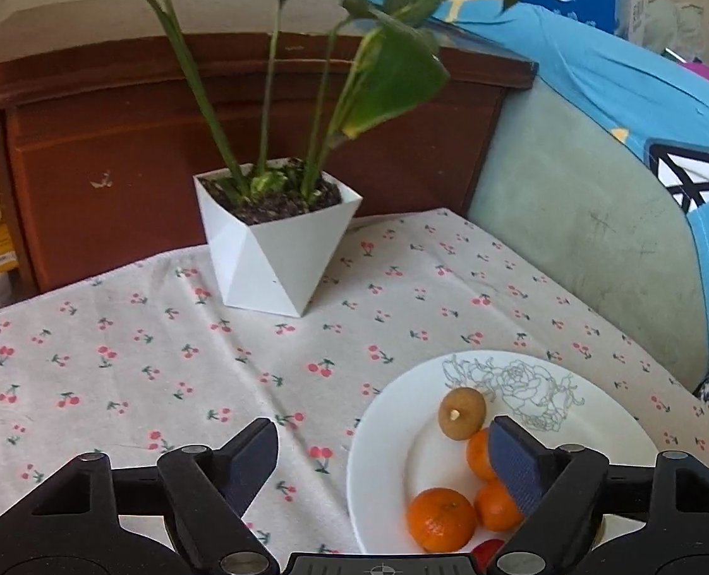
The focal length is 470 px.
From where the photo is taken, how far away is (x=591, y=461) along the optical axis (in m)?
0.087

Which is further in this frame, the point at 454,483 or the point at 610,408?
the point at 610,408

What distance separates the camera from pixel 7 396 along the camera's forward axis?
8.81 inches

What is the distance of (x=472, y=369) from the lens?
0.288 meters

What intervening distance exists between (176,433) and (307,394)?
3.16 inches

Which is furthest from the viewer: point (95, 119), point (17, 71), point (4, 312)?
point (4, 312)

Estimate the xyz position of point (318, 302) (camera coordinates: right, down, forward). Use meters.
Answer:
(-0.027, 0.011, 0.345)

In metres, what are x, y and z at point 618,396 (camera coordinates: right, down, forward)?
(0.193, 0.078, 0.301)

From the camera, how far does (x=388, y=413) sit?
0.253m

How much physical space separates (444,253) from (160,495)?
0.365 m

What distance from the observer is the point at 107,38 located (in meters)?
0.218

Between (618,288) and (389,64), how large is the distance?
1.217ft

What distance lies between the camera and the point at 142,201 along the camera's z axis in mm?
308

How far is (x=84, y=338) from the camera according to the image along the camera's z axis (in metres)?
0.275

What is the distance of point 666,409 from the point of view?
293 mm

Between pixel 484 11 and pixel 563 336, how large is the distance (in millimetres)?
367

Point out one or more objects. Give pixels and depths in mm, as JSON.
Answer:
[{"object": "tangerine", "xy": [441, 517], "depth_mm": 189}, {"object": "white plate", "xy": [396, 445], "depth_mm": 240}, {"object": "brown wooden cabinet", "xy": [249, 129], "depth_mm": 313}, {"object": "blue cloth", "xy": [666, 129], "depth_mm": 321}, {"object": "white faceted pot", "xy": [278, 250], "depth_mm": 280}]

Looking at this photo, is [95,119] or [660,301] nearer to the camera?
[95,119]
